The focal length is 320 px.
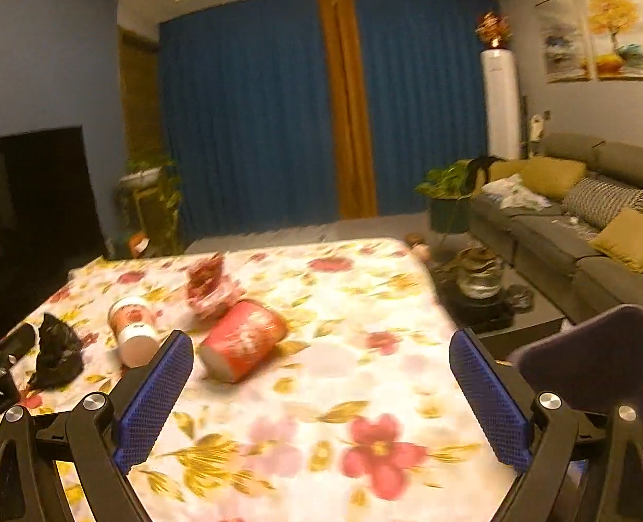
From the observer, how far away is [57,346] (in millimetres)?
286

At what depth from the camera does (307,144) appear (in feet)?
9.629

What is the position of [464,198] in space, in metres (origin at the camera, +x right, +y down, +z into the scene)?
(0.548, -0.237, 1.133)

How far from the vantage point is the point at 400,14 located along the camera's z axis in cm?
241.3

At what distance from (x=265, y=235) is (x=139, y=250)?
1532 millimetres

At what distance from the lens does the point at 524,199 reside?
1847 millimetres

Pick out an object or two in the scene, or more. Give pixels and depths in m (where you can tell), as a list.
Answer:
- dark purple bin (633, 402)
- grey sofa (552, 238): 1.400 m
- red cup (243, 338): 0.313 m

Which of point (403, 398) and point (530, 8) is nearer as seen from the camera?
point (403, 398)

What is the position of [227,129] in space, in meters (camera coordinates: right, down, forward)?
(-0.916, -1.272, 2.855)

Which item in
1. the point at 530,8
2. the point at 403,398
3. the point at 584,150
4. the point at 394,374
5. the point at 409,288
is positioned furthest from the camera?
the point at 530,8

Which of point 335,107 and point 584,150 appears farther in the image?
point 335,107

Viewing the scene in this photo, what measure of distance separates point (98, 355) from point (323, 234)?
262.1cm

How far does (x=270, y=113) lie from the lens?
2.819 metres

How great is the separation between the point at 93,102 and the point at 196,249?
5.677 feet

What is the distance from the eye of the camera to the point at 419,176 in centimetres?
302.3

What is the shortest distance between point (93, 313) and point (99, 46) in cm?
229.5

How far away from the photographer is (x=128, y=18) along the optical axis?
1817 mm

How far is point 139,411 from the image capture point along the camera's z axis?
0.220ft
